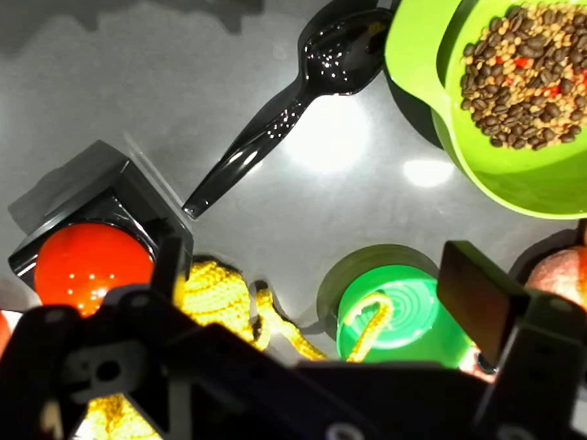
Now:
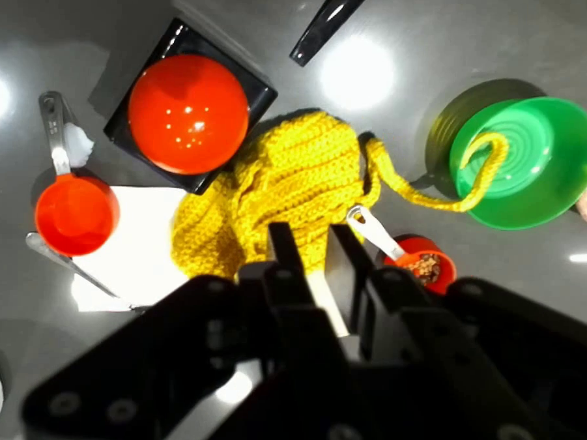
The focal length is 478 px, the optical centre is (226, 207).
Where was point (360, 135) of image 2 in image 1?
[253, 284]
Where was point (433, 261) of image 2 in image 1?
hidden
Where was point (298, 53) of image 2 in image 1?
[189, 209]
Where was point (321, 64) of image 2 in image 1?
[214, 217]
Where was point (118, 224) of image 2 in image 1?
hidden
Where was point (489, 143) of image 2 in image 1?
[376, 303]
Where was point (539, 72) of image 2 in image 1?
[425, 239]
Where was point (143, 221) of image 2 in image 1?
hidden
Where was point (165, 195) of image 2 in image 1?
hidden
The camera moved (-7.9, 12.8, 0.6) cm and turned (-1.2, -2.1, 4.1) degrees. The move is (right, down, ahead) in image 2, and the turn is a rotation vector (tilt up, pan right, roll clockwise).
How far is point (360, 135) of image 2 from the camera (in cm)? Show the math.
Match in image 1: (253, 284)
Lens distortion: small
With the camera's turn undone = (253, 284) rotated by (1.2, 2.1, -4.1) degrees = (276, 271)
Parallax in y = 271 - 135 = 136 px
Pixels from centre = 271 - 207 = 64 px
Depth = (focal length * move down - pixels from centre * move ahead) / parallax = (478 * 12.8 - 64 * 0.6) / 136 = (6118.4 - 38.4) / 136 = 6080 / 136 = 44.7 cm
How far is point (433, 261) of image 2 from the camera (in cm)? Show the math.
Match in image 1: hidden, so can't triangulate
Depth by eye: about 49.0 cm
